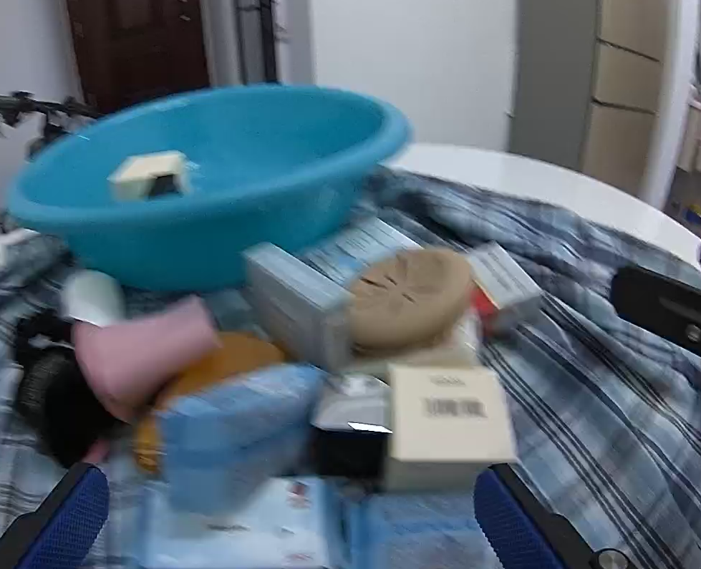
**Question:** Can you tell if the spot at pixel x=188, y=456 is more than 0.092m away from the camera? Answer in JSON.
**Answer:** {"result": true}

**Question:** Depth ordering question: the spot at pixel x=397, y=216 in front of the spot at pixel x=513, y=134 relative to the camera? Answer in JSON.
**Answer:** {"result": true}

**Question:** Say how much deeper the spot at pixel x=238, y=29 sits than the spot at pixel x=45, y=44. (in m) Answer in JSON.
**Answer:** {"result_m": 0.62}

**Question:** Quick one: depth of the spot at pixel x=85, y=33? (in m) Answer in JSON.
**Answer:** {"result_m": 2.84}

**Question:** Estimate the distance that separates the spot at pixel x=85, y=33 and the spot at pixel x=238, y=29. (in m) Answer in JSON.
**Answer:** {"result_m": 1.51}

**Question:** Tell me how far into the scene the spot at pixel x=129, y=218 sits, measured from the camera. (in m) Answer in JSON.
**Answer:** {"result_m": 0.21}

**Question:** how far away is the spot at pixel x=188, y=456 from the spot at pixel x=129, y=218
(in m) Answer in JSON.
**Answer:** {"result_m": 0.14}

